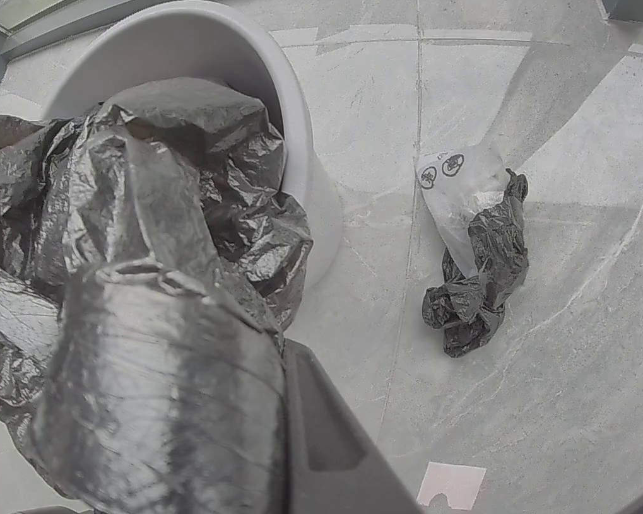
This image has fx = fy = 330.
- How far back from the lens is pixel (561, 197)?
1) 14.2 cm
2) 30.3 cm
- 2)
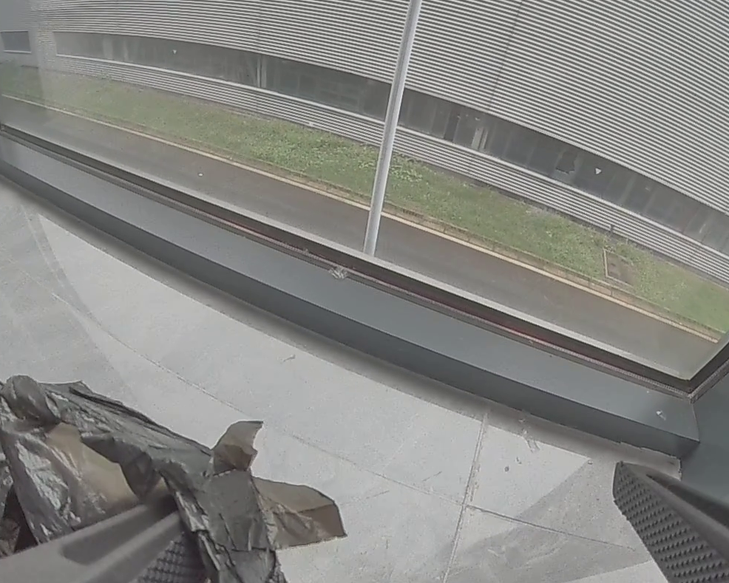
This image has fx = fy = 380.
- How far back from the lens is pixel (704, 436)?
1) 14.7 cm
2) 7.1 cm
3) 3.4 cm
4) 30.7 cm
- 4)
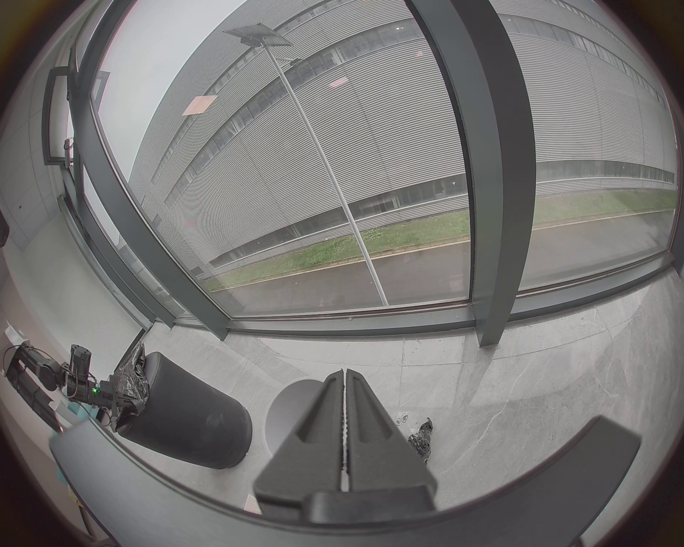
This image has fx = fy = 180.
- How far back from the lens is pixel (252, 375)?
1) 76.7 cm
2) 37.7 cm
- 1)
